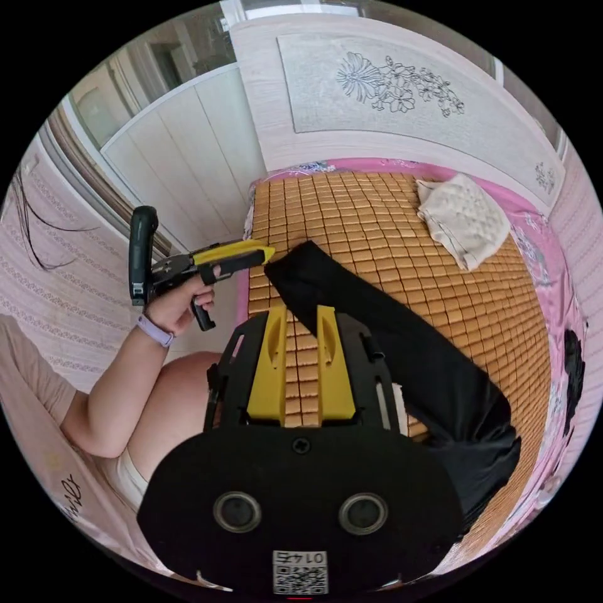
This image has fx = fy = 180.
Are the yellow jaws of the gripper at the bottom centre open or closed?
Open, with a gap between them
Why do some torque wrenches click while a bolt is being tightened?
The click tells the user that the set torque has been reached, so they can stop before overtightening.
How much distance separates the camera from the point at 347,285? In millimetres, please.
326
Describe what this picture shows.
A fisheye view from a gripper shows a person on a bed using a second yellow-and-black hand-held gripper near a black garment on a brown tiled mat, with a cream cloth towards the far side.
